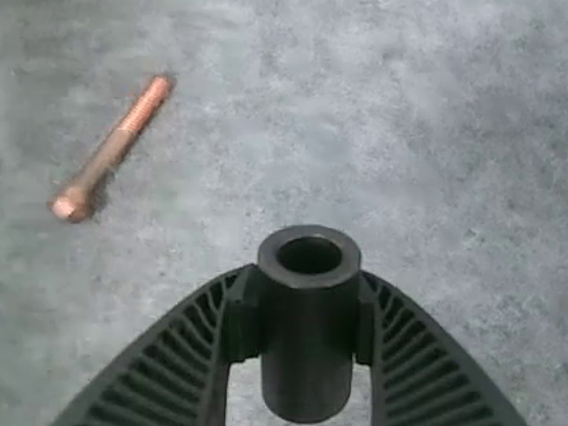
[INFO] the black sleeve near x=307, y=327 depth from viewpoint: 12.0 centimeters
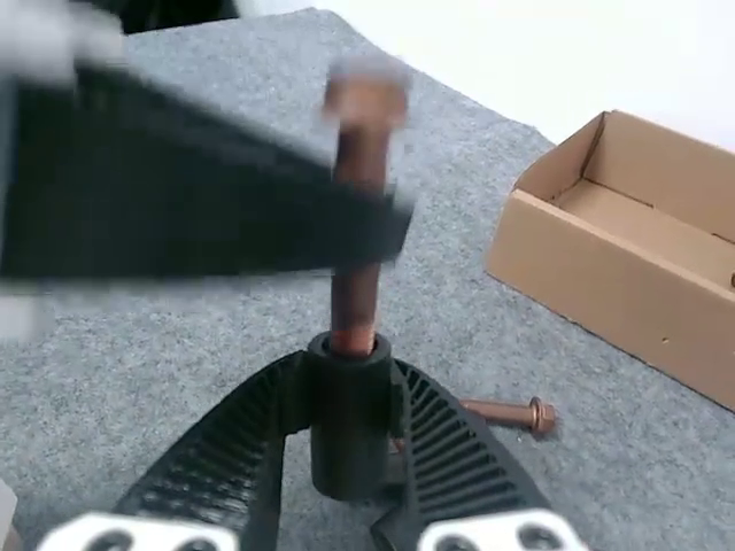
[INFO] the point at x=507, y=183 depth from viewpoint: 44.8 centimeters
